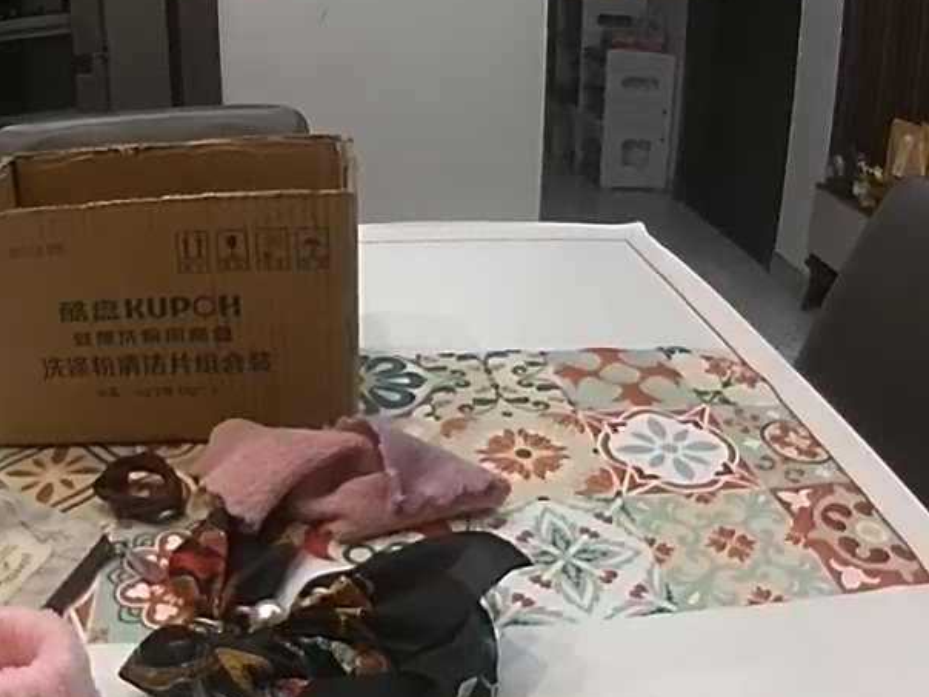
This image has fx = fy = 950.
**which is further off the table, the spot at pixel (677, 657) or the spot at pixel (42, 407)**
the spot at pixel (42, 407)

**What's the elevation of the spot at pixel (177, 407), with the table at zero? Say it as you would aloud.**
three centimetres

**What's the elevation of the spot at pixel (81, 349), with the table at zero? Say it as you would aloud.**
seven centimetres

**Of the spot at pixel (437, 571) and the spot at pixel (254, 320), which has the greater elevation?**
the spot at pixel (254, 320)

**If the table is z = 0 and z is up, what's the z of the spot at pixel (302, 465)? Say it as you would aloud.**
four centimetres

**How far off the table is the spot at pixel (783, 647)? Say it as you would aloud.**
zero centimetres

